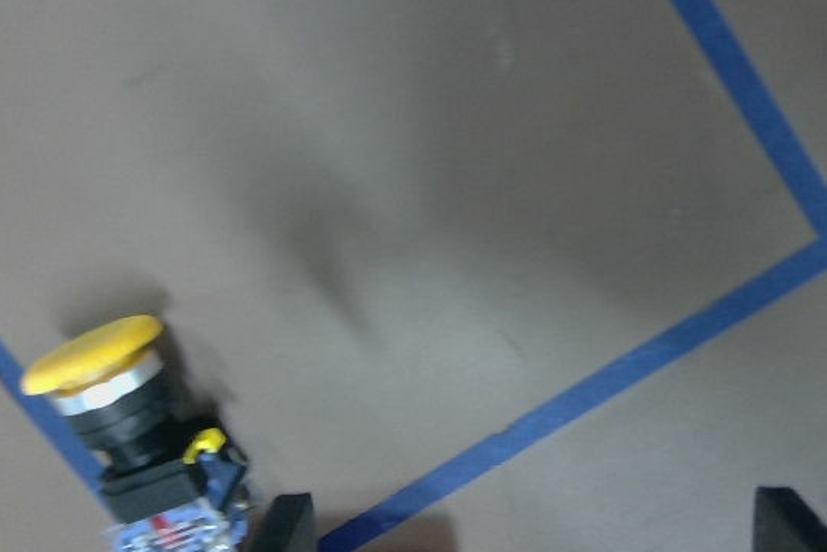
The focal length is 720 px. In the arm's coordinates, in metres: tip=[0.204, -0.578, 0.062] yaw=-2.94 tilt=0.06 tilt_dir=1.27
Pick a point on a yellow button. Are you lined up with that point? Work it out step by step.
Yellow button: at (112, 348)
Going straight down, the gripper lands at: (518, 394)
Gap right in the picture: about -0.113 m
Gap up in the picture: about 0.027 m
Picture right, in the arm's axes = (cos(yaw), sin(yaw)) = (cos(-2.94), sin(-2.94)) = (-0.980, -0.200)
Picture up, in the arm's axes = (-sin(yaw), cos(yaw)) = (0.200, -0.980)
Move = gap right * picture right + gap up * picture up = -0.113 * (-0.980, -0.200) + 0.027 * (0.200, -0.980) = (0.116, -0.004) m
Goal = tip + move = (0.204, -0.578) + (0.116, -0.004) = (0.320, -0.582) m
Length of the move = sqrt(0.116^2 + (-0.004)^2) = 0.116 m
Lined up (within 0.02 m)? 0.116 >= 0.02, so no
